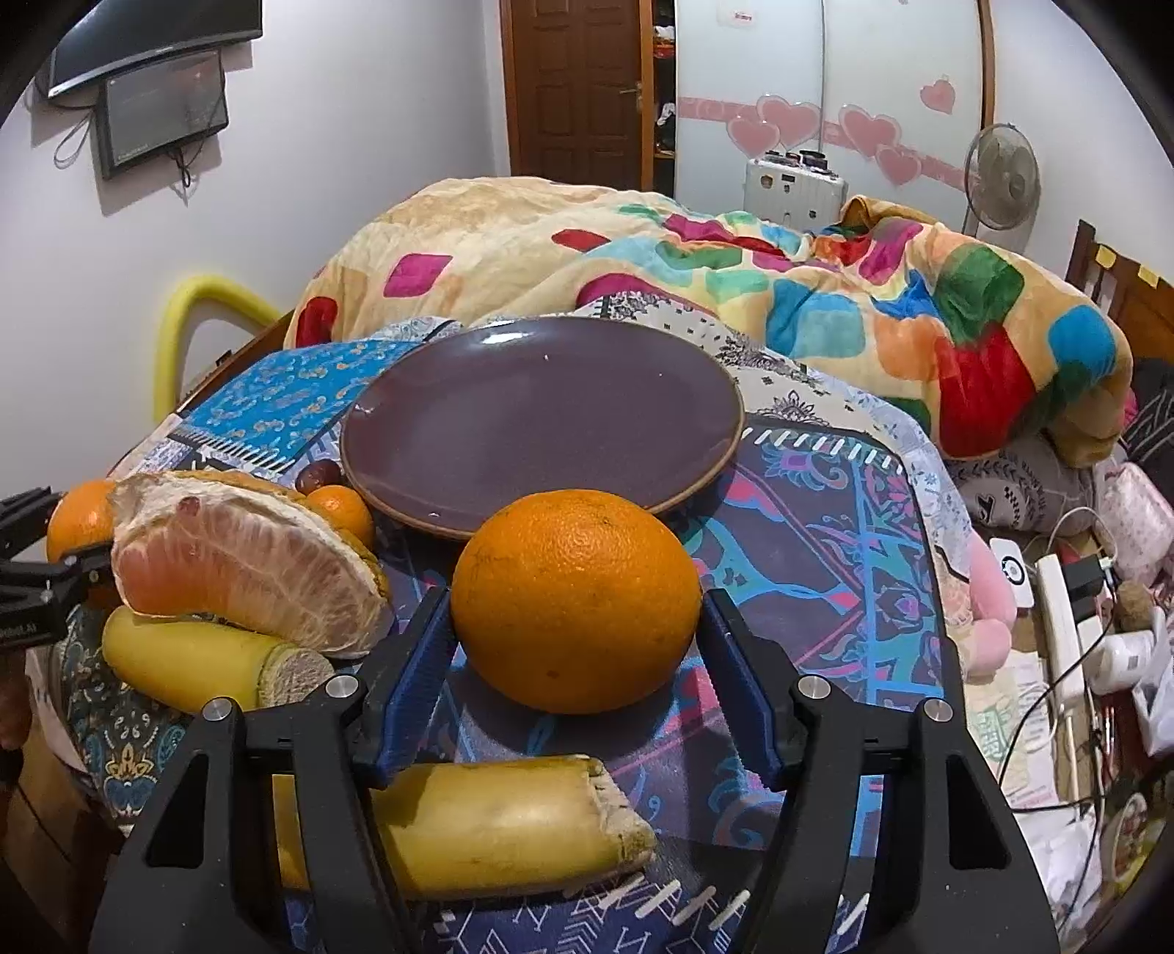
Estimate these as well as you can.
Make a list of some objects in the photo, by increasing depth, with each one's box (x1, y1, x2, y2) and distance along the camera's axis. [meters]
1. yellow foam tube: [274, 756, 655, 900]; 0.075 m
2. peeled pomelo segment: [111, 473, 387, 655]; 0.114 m
3. small brown fruit: [295, 459, 347, 496]; 0.188 m
4. dark purple plate: [340, 317, 743, 539]; 0.222 m
5. colorful blanket: [287, 178, 1131, 466]; 0.352 m

